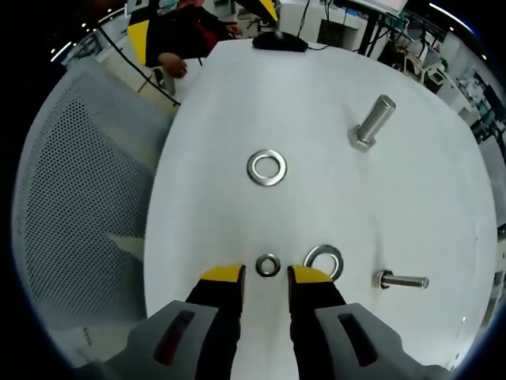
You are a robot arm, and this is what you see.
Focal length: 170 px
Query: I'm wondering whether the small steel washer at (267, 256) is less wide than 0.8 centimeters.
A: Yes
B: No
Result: B
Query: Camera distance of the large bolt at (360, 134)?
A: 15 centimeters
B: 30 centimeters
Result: A
